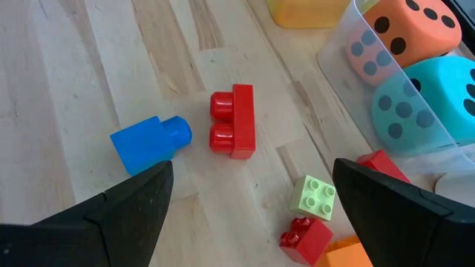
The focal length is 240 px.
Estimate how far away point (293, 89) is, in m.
0.275
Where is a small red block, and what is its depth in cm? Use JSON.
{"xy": [376, 160], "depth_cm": 23.0}
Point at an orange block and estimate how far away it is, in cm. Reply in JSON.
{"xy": [345, 253], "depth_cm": 19.0}
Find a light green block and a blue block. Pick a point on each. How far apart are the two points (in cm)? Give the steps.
Light green block: at (312, 200), depth ≈ 20.8 cm
Blue block: at (147, 142), depth ≈ 18.3 cm
Difference in the image plane ≈ 14.3 cm
Depth difference = 20.8 − 18.3 = 2.5 cm
Straight-line distance = √(difference in the image plane² + depth difference²) = √(14.3² + 2.5²) = 14.5 cm
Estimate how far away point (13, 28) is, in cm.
22.2
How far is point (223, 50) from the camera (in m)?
0.271
